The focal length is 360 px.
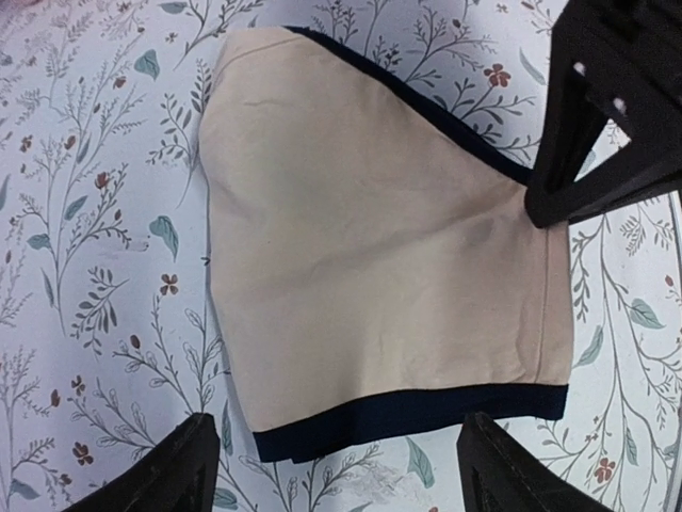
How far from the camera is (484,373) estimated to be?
0.153 metres

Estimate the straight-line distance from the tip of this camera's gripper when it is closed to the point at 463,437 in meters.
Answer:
0.036

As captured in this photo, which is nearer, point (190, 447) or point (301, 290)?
point (190, 447)

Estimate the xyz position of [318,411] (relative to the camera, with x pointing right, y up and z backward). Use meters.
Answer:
(-0.009, -0.074, -0.156)

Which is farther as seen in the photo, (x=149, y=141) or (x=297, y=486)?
(x=149, y=141)

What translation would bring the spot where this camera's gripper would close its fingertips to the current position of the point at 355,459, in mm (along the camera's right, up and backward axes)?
(8, -49, -63)

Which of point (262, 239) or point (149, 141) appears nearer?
point (262, 239)

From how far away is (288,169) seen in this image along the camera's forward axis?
0.559 ft

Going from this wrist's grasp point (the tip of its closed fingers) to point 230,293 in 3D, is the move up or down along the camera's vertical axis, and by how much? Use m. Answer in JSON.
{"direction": "up", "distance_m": 0.032}

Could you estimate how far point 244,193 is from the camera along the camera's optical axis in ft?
0.556

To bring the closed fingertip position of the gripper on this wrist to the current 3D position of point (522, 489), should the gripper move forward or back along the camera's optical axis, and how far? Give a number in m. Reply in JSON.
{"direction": "back", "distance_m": 0.038}

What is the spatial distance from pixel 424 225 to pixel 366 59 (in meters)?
0.108

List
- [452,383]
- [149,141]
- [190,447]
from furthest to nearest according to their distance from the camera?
[149,141]
[452,383]
[190,447]

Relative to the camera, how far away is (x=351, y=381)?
15.9 centimetres

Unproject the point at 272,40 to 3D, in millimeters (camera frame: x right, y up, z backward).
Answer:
(-36, 115, -174)

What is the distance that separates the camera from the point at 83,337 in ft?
0.578

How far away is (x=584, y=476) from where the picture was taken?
5.67 inches

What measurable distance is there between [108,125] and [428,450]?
0.274 meters

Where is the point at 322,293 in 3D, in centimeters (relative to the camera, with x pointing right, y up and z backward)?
(-0.7, -2.0, -16.5)

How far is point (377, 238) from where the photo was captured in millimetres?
169

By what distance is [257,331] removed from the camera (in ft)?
0.528

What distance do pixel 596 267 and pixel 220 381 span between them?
0.209m

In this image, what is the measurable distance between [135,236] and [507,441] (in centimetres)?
20.0

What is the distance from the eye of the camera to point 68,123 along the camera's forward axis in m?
0.207

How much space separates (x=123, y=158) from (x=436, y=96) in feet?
0.634

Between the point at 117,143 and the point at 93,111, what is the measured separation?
0.148ft

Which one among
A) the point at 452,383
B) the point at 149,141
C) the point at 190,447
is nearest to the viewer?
the point at 190,447
